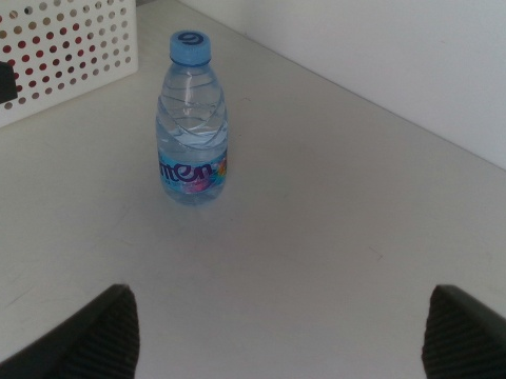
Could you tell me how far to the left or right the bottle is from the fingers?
0.061 m to the left.

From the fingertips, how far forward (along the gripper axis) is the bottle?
0.298 m.

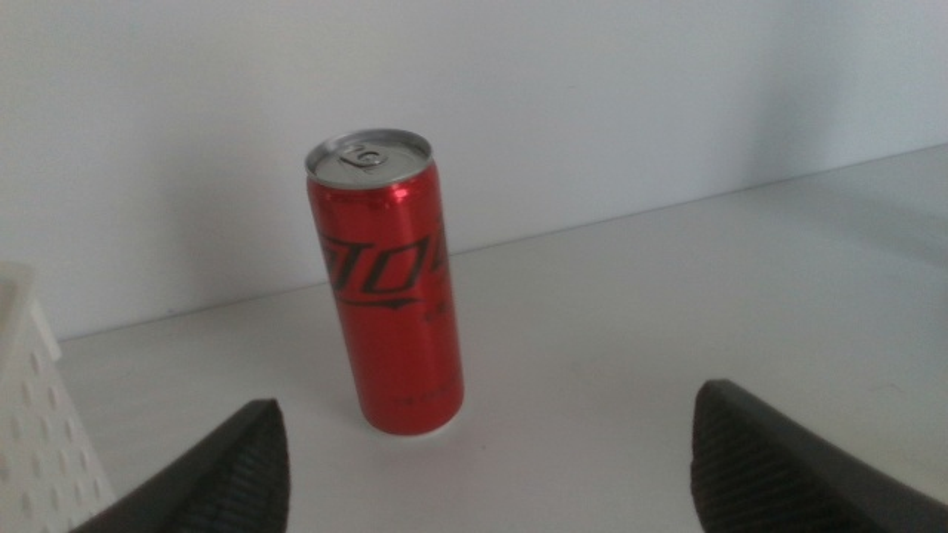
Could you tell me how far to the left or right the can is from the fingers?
0.042 m to the left.

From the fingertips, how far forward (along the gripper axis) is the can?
0.160 m.

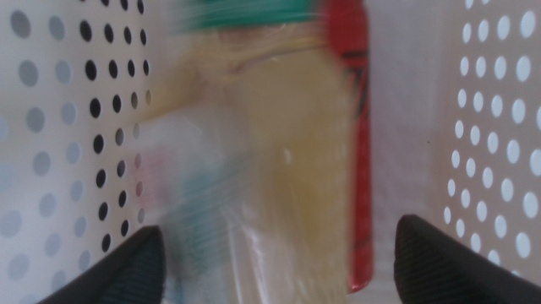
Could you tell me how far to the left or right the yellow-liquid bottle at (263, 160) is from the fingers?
0.009 m to the left.

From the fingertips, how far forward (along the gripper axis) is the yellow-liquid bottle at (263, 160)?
0.101 m.

